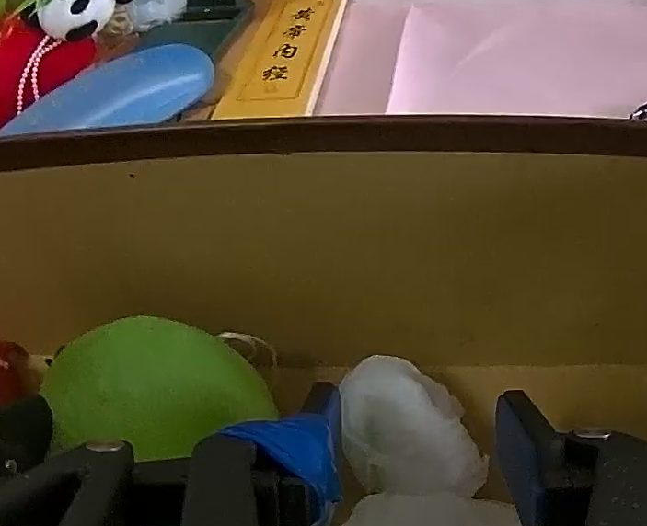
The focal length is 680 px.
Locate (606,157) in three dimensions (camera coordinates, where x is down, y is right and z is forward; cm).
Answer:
(-2.9, 7.9, 17.9)

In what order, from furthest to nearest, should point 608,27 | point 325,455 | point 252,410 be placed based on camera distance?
point 608,27 > point 252,410 > point 325,455

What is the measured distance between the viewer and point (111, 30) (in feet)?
1.486

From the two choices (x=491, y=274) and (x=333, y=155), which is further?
(x=491, y=274)

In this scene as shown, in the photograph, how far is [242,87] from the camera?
15.80 inches

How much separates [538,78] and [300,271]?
0.817ft

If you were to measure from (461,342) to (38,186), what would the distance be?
155 mm

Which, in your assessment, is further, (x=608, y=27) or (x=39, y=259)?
(x=608, y=27)

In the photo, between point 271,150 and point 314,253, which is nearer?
point 271,150

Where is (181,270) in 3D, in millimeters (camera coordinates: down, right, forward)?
(3, -48, 230)

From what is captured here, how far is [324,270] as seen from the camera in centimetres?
22.3

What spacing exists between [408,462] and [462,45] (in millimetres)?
323

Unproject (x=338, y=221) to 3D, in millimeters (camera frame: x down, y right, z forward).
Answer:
(-13, 4, 207)

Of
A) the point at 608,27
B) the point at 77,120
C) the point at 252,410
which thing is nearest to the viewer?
the point at 252,410

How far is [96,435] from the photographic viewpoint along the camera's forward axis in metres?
0.168

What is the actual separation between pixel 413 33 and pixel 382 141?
0.953 feet

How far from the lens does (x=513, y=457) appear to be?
111mm

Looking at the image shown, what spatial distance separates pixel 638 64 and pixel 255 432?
1.280 ft

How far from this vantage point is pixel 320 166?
0.639 feet

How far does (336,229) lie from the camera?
0.210 meters

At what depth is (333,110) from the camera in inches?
15.02

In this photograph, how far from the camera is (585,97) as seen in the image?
37.6 cm

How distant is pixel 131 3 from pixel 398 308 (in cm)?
33.2
